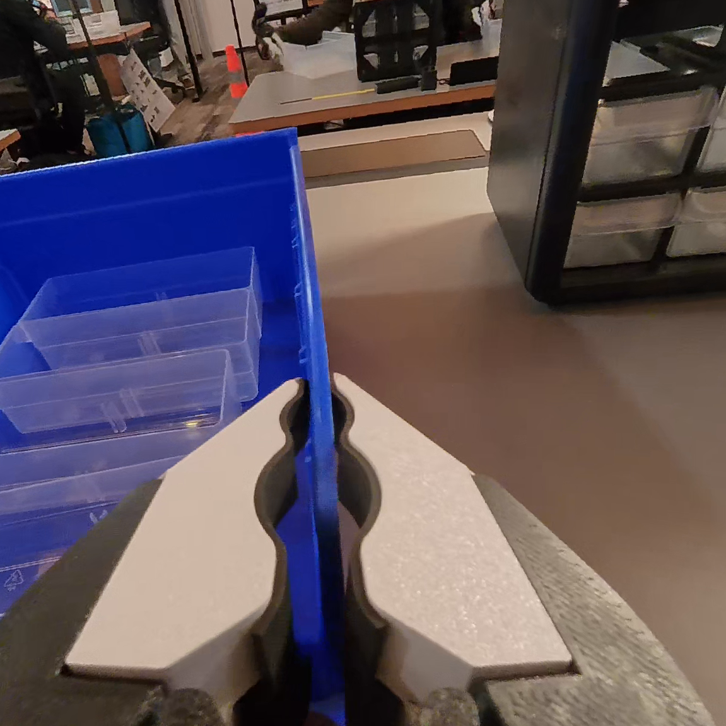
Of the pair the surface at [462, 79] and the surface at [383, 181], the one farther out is the surface at [462, 79].
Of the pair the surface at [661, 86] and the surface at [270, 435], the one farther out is the surface at [661, 86].
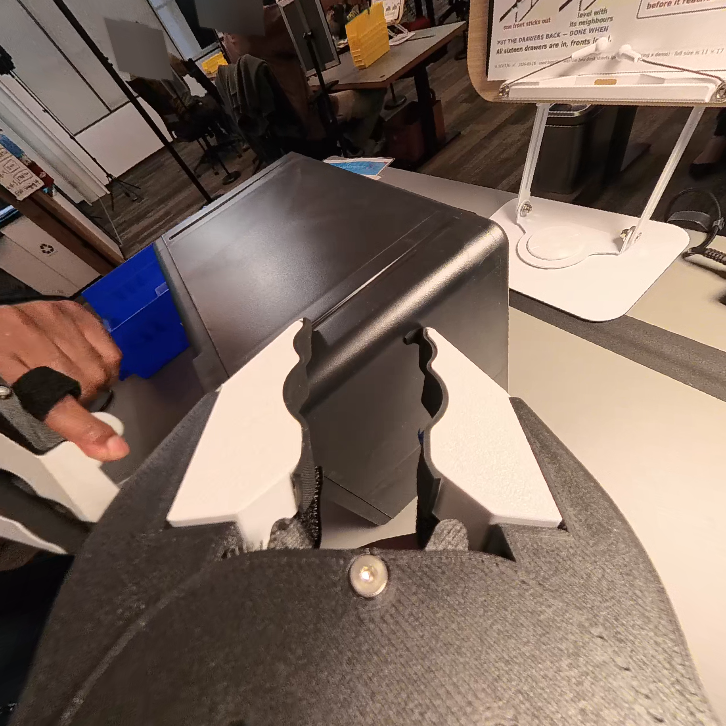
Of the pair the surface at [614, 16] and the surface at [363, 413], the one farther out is the surface at [614, 16].
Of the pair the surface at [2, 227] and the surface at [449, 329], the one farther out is the surface at [2, 227].
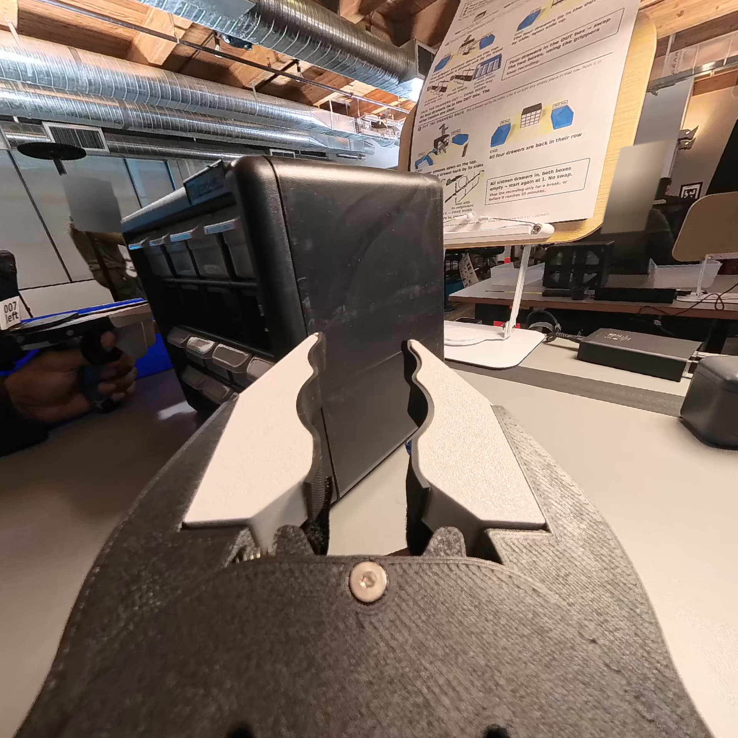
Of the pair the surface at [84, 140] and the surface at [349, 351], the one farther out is the surface at [84, 140].
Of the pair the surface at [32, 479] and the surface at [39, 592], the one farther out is the surface at [32, 479].
